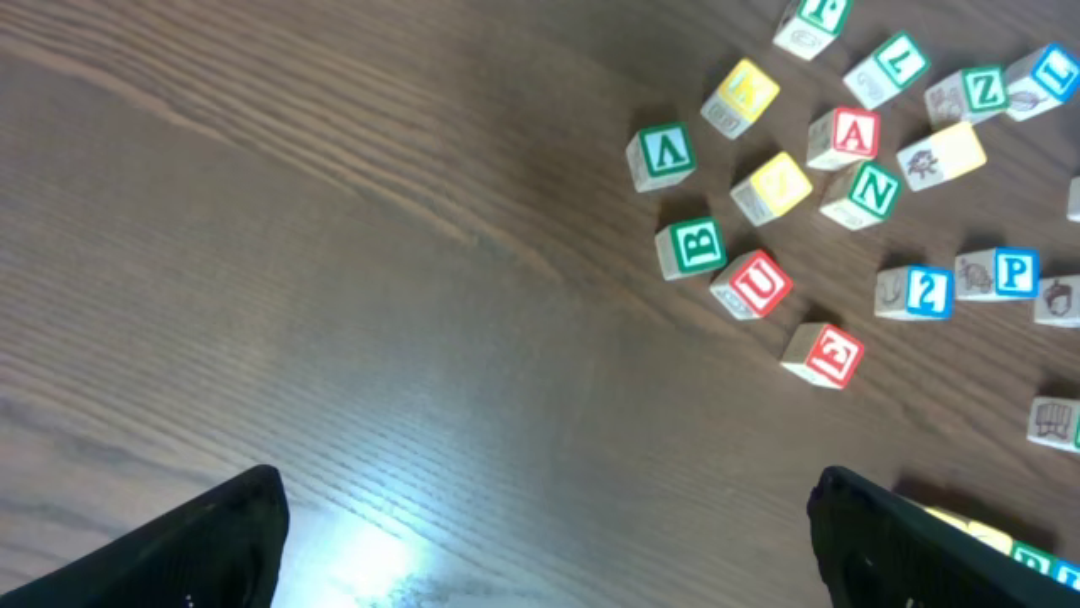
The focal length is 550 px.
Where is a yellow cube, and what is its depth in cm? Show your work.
Position in the image: (748, 92)
Opposite edges: (730, 75), (767, 107)
Apparent size = √((767 − 730)² + (107 − 75)²) = 49 px
Physical size ≈ 3.0 cm
Distance = focal length × physical size / apparent size = 550 × 3.0 / 49 = 33.7 cm
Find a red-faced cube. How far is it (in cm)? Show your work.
Position in the image: (751, 286)
Opposite edges: (728, 309), (775, 262)
Apparent size = √((775 − 728)² + (309 − 262)²) = 66 px
Physical size ≈ 4.0 cm
Distance = focal length × physical size / apparent size = 550 × 4.0 / 66 = 33.3 cm
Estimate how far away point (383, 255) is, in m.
0.337
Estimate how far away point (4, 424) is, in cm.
31.1
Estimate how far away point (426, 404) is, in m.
0.333
